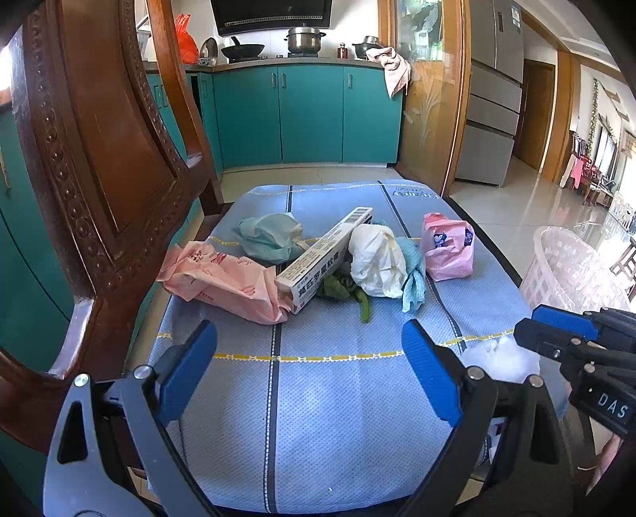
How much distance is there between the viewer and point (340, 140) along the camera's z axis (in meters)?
1.545

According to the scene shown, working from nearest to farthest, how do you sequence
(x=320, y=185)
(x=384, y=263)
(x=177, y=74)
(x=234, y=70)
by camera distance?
(x=384, y=263)
(x=177, y=74)
(x=320, y=185)
(x=234, y=70)

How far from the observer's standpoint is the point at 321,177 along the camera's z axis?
152.4 centimetres

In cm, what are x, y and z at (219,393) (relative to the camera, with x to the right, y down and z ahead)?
(-7.1, 10.9, 16.2)

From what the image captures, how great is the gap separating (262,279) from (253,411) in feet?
0.341

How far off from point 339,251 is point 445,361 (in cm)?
16.4

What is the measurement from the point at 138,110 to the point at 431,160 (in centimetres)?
142.7

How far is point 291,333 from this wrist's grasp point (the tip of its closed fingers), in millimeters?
85

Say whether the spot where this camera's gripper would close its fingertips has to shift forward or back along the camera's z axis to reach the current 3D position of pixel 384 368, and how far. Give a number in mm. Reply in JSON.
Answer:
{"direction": "forward", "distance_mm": 45}

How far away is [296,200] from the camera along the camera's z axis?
39.5 centimetres

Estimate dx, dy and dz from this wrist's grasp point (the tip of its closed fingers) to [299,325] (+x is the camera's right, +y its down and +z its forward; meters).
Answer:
(-0.008, 0.027, 0.083)

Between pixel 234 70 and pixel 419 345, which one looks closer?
pixel 419 345

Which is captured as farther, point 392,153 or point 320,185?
point 392,153

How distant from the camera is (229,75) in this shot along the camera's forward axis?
117.6 centimetres

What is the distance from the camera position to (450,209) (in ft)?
1.189

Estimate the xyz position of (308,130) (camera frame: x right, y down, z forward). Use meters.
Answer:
(-0.001, -0.837, 1.483)

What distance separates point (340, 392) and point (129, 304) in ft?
0.556

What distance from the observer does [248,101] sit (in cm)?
130.8

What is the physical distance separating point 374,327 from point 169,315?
0.189 metres

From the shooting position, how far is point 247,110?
1.352 meters

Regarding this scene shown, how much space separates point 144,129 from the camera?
0.590 feet

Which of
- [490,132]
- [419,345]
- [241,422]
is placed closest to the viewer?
[419,345]

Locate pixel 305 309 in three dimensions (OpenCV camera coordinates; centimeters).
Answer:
(-0.2, 5.0, 22.7)

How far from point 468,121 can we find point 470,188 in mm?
535

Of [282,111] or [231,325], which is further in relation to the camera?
[282,111]

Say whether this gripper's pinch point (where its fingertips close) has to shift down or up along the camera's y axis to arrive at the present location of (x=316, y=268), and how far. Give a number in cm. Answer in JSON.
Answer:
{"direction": "up", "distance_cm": 2.4}

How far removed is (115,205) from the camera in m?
0.140
